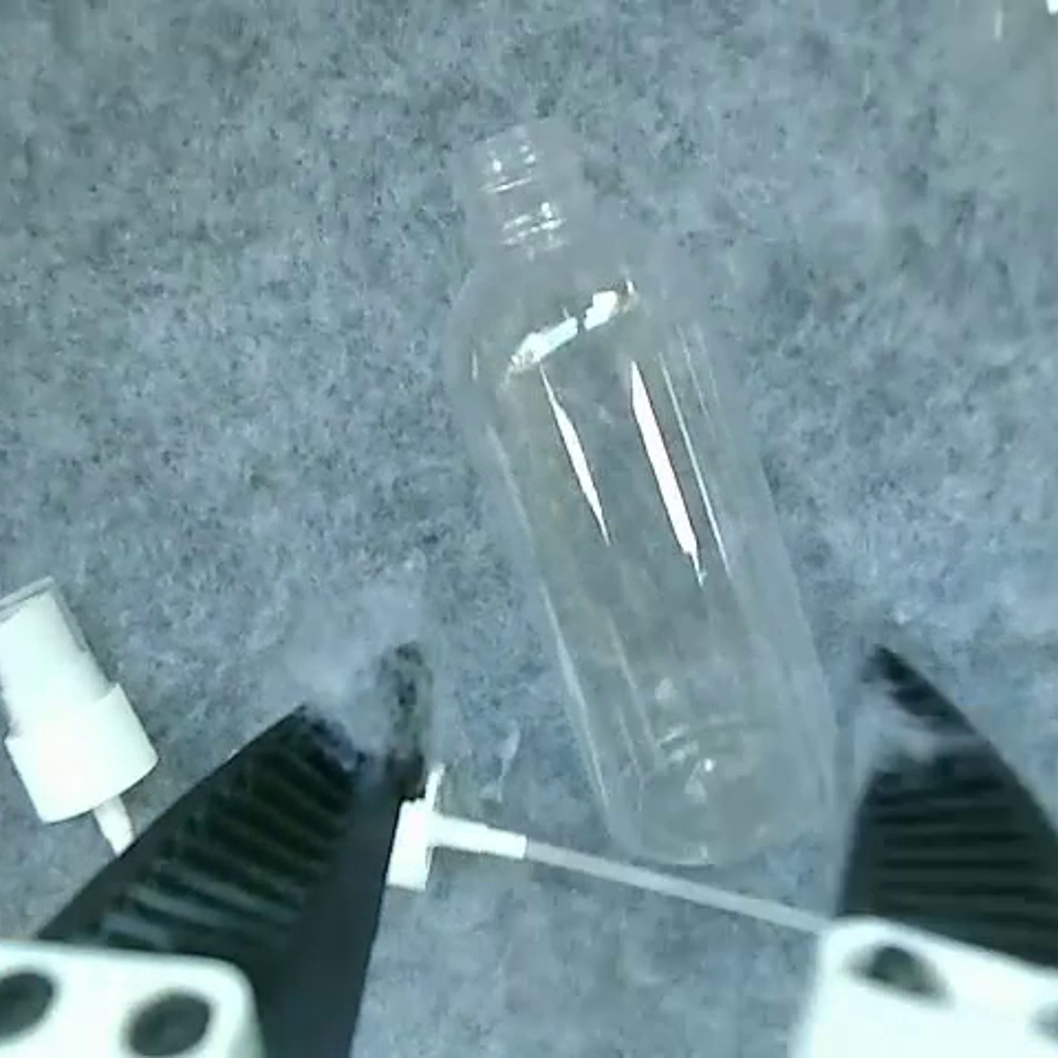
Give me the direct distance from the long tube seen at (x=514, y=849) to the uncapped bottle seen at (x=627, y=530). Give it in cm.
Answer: 6.9cm
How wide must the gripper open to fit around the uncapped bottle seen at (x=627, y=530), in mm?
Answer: 44mm
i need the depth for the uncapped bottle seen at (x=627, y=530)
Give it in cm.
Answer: 17.7cm
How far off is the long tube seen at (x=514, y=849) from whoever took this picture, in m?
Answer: 0.197m
